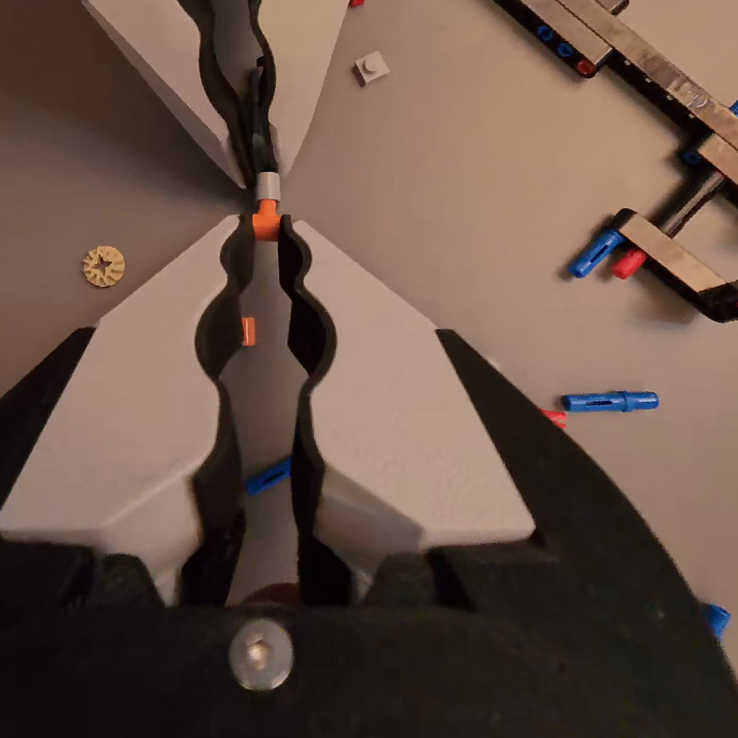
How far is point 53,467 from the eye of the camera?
6.7 cm

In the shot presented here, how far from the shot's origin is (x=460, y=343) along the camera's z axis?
0.317 ft

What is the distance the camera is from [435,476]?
76 mm

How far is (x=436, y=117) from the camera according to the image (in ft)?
0.546

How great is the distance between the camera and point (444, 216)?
16.8 centimetres

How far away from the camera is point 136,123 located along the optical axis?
15.4 centimetres

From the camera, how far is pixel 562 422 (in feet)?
0.561
